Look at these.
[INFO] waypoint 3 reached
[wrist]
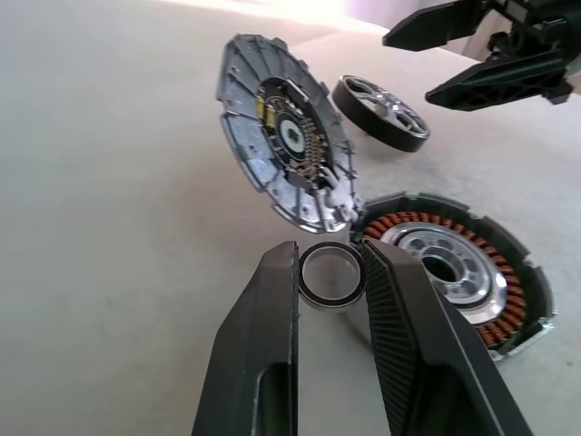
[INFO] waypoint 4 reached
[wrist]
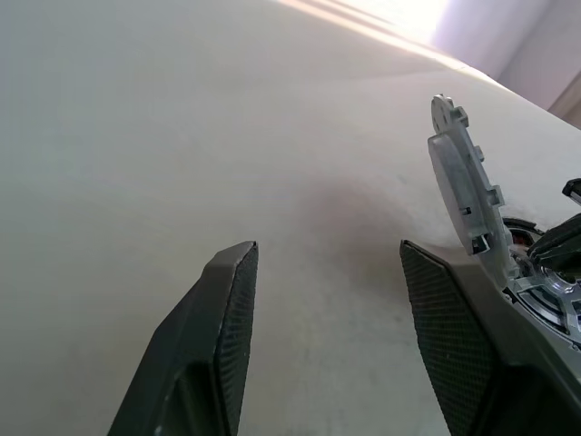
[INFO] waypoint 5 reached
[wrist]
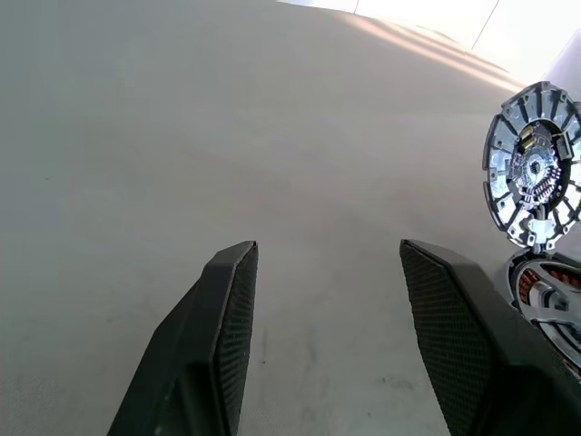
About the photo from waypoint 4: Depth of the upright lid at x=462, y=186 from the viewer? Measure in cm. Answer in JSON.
{"estimate_cm": 16.4}
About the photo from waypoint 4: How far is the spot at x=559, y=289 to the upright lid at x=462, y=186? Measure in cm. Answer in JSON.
{"estimate_cm": 10.3}
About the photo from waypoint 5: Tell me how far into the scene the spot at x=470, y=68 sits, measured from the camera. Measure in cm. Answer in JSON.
{"estimate_cm": 57.3}
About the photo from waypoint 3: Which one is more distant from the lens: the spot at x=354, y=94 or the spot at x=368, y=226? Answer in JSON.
{"estimate": "spot at x=354, y=94"}
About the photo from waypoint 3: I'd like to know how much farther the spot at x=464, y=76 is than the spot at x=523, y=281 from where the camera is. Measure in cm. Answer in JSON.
{"estimate_cm": 3.2}
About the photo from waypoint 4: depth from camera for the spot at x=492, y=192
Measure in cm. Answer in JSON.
{"estimate_cm": 15.7}
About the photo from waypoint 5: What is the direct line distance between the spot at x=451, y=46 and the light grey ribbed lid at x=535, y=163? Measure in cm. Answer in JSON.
{"estimate_cm": 57.2}
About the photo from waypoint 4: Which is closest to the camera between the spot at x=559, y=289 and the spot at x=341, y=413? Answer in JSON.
{"estimate": "spot at x=341, y=413"}
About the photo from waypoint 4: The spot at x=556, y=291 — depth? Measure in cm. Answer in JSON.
{"estimate_cm": 20.5}
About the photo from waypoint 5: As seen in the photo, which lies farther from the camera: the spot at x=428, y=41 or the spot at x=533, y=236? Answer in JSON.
{"estimate": "spot at x=428, y=41"}
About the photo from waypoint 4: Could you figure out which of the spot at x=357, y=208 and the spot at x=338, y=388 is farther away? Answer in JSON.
{"estimate": "spot at x=357, y=208"}
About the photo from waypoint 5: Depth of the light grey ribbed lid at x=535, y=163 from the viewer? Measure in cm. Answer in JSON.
{"estimate_cm": 18.1}
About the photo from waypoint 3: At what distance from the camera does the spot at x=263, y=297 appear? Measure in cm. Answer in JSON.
{"estimate_cm": 7.1}
